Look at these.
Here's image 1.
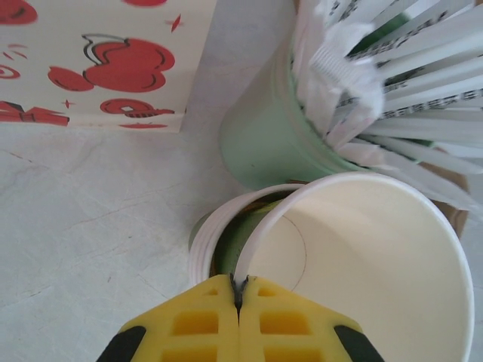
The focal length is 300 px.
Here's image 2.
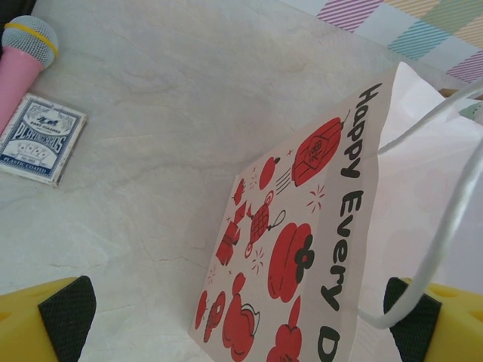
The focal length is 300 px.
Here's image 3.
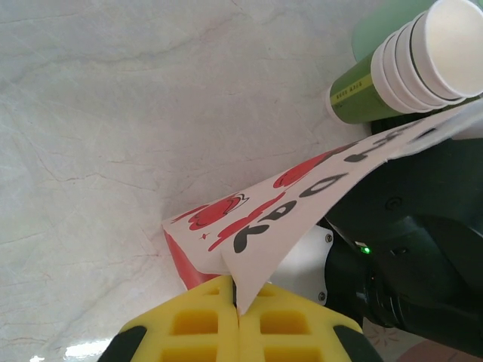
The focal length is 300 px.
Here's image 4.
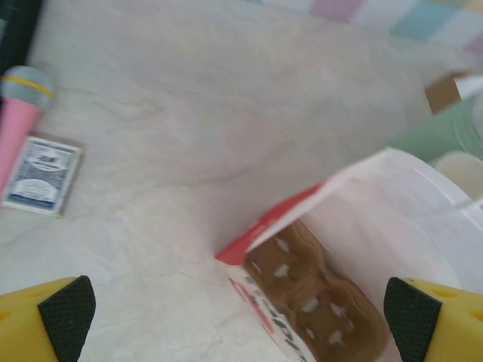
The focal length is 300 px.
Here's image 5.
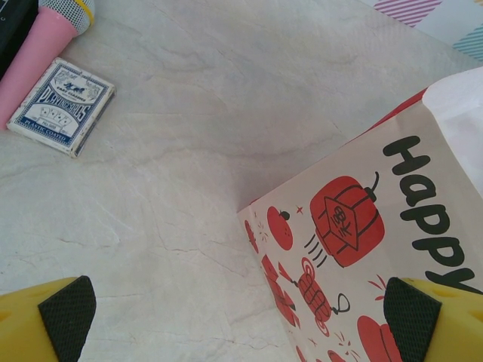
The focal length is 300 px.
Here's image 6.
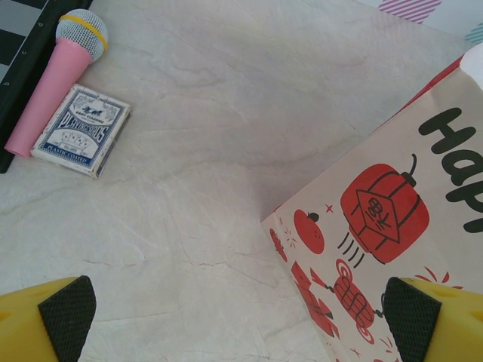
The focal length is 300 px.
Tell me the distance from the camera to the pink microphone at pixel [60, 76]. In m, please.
about 0.311 metres
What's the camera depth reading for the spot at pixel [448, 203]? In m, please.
about 0.119 metres
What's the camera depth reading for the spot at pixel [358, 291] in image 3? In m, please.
about 0.181 metres
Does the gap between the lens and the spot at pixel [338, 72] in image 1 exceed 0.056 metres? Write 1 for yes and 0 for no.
1
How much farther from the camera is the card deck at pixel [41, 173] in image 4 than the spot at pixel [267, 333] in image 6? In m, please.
0.059 metres
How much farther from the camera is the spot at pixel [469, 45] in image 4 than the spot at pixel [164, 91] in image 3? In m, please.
0.287 metres
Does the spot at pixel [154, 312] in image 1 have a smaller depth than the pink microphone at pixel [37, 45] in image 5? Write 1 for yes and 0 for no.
1
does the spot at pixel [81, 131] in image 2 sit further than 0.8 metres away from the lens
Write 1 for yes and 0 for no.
0
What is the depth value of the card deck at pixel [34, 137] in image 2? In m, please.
about 0.318 metres
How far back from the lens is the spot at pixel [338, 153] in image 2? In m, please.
about 0.193 metres
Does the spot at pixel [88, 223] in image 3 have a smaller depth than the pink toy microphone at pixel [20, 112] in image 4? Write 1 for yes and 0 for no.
1
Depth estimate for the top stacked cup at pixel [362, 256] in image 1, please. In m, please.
about 0.146 metres
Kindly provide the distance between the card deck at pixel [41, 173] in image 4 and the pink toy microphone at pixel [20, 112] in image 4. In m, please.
about 0.077 metres
